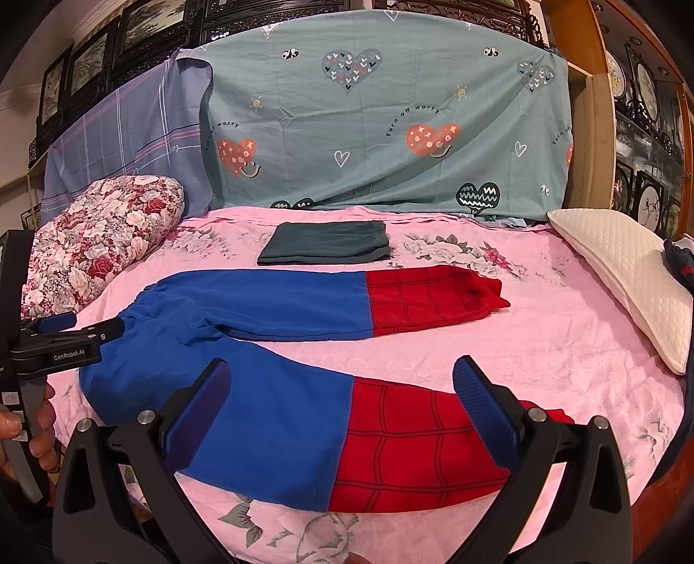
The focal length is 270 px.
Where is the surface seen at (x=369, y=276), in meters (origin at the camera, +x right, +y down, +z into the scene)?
(0.045, -0.012, 0.451)

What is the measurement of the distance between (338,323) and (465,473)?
0.800 feet

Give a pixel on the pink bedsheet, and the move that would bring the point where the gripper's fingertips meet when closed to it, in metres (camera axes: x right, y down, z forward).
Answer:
[542, 347], offset (0.287, 0.057, 0.170)

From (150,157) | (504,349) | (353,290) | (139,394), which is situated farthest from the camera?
(150,157)

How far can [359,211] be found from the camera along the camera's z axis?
70.7cm

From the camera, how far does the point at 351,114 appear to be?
647 mm

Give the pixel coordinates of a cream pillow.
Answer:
[629, 278]

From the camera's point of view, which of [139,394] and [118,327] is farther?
[139,394]

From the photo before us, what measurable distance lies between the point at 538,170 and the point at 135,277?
119.8cm

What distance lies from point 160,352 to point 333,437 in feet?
0.843

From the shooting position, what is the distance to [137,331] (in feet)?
1.026

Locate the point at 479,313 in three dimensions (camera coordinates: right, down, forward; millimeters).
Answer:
(203, 46, 360)

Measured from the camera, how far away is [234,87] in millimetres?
611

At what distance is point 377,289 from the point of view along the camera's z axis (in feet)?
1.385

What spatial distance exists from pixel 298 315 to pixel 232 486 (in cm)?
24.7

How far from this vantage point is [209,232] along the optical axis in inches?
28.13

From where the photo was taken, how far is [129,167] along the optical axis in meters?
0.743

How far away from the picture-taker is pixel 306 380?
0.263 metres

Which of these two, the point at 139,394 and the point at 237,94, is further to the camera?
the point at 237,94
